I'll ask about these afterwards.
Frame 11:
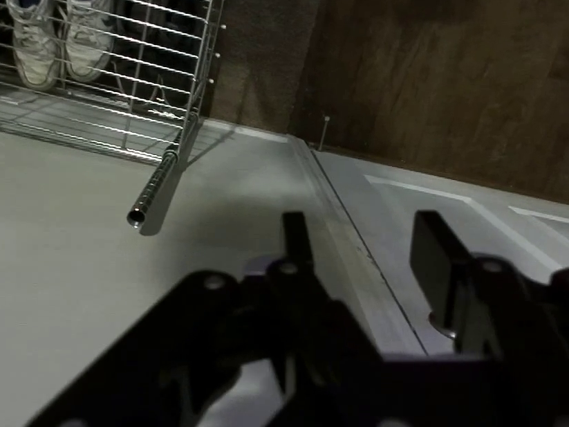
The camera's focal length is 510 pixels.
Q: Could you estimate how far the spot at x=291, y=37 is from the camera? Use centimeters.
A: 145 centimetres
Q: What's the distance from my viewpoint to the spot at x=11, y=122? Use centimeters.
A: 100 centimetres
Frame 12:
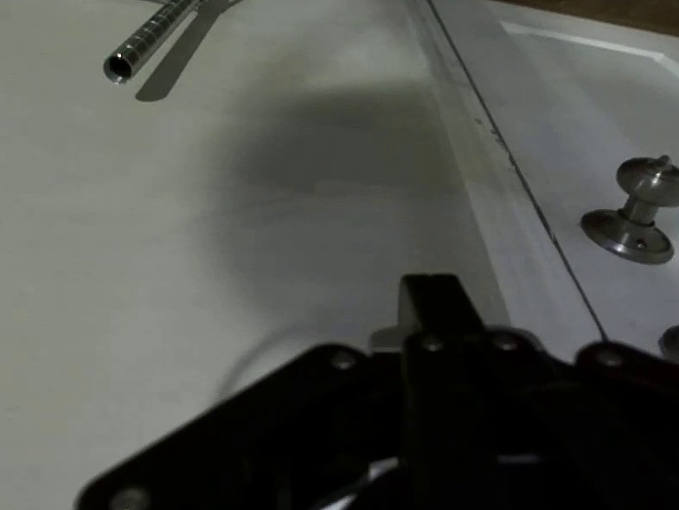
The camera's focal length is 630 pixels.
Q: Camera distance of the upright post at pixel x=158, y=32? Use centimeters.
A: 59 centimetres
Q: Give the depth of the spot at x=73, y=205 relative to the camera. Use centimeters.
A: 41 centimetres
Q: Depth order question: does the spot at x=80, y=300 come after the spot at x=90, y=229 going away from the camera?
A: No
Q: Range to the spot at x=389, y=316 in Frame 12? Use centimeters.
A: 38 centimetres
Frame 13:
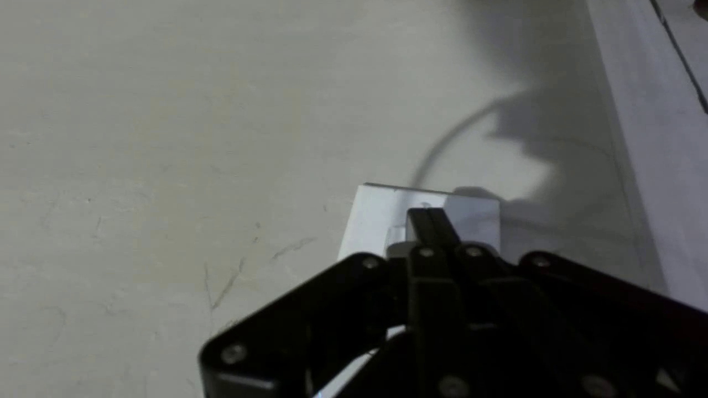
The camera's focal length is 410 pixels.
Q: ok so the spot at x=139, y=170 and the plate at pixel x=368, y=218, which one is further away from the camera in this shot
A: The spot at x=139, y=170
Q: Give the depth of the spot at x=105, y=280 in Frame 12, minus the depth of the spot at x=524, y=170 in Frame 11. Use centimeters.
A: -132 centimetres
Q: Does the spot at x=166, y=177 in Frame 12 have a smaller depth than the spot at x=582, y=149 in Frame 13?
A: No
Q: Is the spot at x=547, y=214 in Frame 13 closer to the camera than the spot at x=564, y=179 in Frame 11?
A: Yes
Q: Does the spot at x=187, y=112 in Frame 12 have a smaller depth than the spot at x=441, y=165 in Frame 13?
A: No
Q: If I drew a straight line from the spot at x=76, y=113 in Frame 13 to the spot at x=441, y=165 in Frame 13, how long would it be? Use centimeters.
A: 30 centimetres
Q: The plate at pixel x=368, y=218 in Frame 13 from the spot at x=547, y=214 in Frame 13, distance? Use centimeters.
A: 10 centimetres
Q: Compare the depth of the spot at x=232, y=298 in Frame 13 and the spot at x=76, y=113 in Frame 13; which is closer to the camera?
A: The spot at x=232, y=298 in Frame 13
